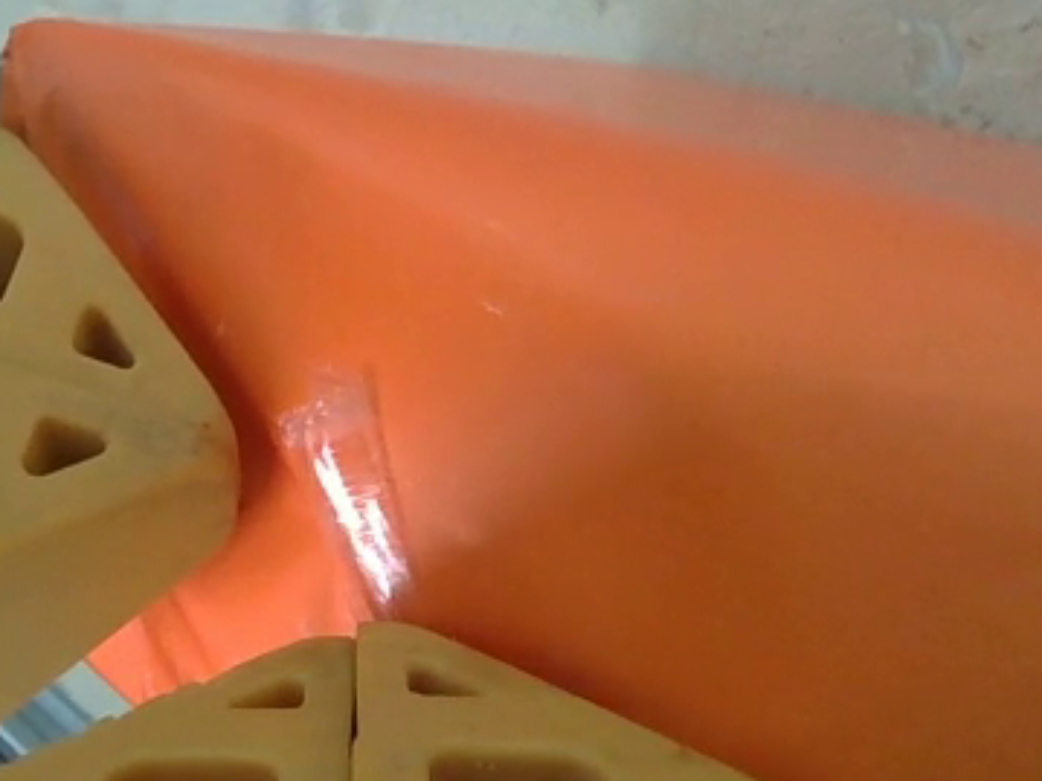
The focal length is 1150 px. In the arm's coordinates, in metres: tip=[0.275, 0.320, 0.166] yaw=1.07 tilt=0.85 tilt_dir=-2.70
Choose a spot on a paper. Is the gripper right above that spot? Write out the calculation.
Paper: pixel (799, 483)
Going straight down, the gripper lands at: (940, 455)
Error right in the image ≈ 0.037 m (measured parallel to the ground, though from here the point appears left of the landing spot)
Error up in the image ≈ 0.022 m (measured parallel to the ground, though from here the point appears below the landing spot)
Image right, in the arm's axes = (cos(yaw), sin(yaw)) = (cos(1.07), sin(1.07)) = (0.480, 0.877)
Image up, in the arm's axes = (-sin(yaw), cos(yaw)) = (-0.877, 0.480)
Move = error right · image right + error up · image up = 0.037 · (0.480, 0.877) + 0.022 · (-0.877, 0.480) = (-0.002, 0.043) m
Goal = tip + move = (0.275, 0.320) + (-0.002, 0.043) = (0.273, 0.363) m
Length of the move = √((-0.002)² + 0.043²) = 0.043 m
Lined up (within 0.02 m)? 0.043 ≥ 0.02, so no
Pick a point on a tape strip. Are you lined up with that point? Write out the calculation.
Tape strip: pixel (349, 500)
Going straight down, the gripper lands at: (940, 455)
Error right in the image ≈ 0.001 m
Error up in the image ≈ 0.015 m (measured parallel to the ground, though from here the point appears below the landing spot)
Image right, in the arm's axes = (cos(yaw), sin(yaw)) = (cos(1.07), sin(1.07)) = (0.480, 0.877)
Image up, in the arm's axes = (-sin(yaw), cos(yaw)) = (-0.877, 0.480)
Move = error right · image right + error up · image up = 0.001 · (0.480, 0.877) + 0.015 · (-0.877, 0.480) = (-0.013, 0.008) m
Goal = tip + move = (0.275, 0.320) + (-0.013, 0.008) = (0.262, 0.328) m
Length of the move = √((-0.013)² + 0.008²) = 0.015 m
Lined up (within 0.02 m)? 0.015 < 0.02, so yes
